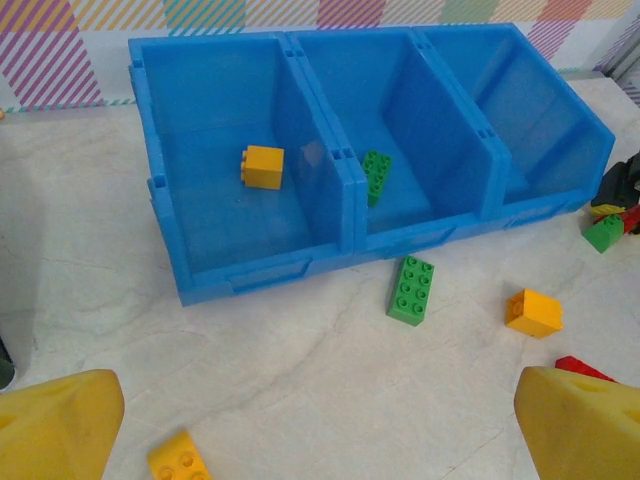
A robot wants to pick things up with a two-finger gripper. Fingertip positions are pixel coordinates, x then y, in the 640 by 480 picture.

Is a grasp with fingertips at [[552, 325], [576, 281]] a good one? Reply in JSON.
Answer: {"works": false, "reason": "finger_hits_object"}

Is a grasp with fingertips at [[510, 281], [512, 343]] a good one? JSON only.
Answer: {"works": true}

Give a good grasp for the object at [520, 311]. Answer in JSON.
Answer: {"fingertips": [[487, 312], [564, 323]]}

